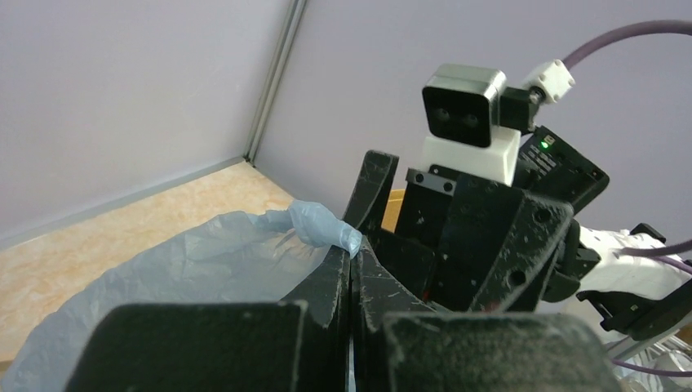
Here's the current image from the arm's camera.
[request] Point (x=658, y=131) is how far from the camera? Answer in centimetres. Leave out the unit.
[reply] 61.6
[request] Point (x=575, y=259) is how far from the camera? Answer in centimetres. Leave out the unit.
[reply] 30.2
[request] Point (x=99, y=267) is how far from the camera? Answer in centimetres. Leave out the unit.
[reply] 58.7
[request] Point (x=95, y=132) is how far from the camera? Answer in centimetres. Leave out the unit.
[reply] 59.9
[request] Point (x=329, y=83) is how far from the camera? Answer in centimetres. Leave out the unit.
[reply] 87.2
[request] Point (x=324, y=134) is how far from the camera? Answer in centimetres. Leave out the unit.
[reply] 92.5
